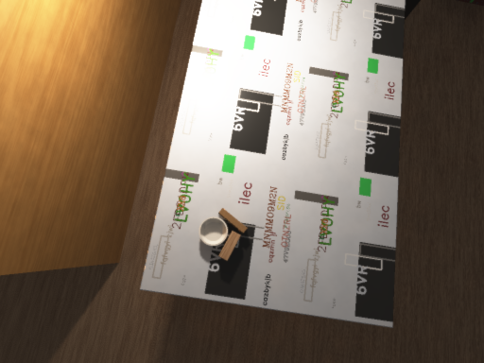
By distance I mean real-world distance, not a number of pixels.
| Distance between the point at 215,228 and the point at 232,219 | 2 inches |
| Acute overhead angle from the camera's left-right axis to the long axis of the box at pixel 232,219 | 39 deg |
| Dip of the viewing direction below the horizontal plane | 76 deg |
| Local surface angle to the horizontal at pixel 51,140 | 90 deg |
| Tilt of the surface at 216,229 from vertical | 89 deg |
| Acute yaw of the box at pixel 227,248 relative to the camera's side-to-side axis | 62 deg |
